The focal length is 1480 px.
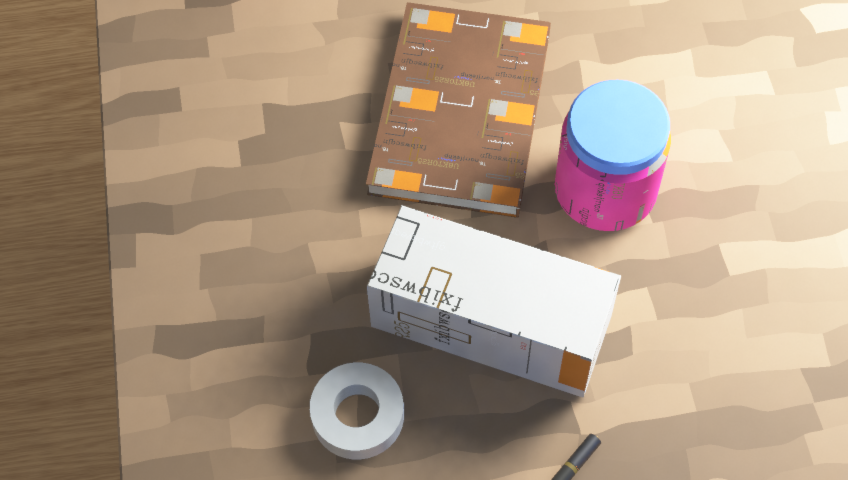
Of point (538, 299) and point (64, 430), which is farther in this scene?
point (64, 430)

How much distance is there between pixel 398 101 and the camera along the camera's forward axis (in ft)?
3.759

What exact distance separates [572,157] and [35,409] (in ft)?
4.067

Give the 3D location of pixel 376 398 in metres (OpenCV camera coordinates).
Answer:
(-0.033, 0.112, 1.040)

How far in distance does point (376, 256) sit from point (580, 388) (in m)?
0.185

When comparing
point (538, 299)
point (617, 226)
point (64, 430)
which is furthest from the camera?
point (64, 430)

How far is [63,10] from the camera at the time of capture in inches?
93.57

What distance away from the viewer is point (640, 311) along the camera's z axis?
108.0cm

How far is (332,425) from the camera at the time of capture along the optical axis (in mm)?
1022

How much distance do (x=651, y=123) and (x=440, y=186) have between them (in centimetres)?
16.9

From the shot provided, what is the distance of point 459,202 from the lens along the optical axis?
43.94 inches

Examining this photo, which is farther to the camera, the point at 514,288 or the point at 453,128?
the point at 453,128

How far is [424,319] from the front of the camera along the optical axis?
3.378 ft

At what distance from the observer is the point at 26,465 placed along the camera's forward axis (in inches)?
79.73

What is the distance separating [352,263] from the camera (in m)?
1.101

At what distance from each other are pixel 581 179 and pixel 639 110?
64 mm

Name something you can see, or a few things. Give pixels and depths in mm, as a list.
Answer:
- book (460, 110): 1141 mm
- box (492, 300): 1009 mm

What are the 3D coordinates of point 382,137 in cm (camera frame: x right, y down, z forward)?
(-3.2, -7.9, 113.1)
